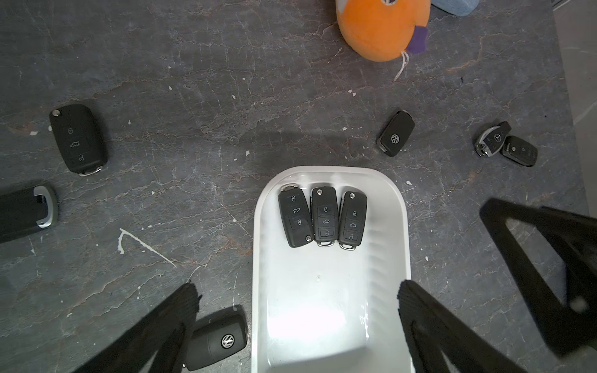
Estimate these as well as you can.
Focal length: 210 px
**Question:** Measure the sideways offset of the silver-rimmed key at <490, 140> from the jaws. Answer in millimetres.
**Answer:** 308 millimetres right

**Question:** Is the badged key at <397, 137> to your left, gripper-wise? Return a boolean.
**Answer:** false

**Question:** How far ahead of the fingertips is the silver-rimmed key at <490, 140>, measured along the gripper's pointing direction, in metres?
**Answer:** 0.260 metres

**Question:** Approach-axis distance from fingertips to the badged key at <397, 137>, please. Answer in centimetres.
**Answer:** 22.2 centimetres

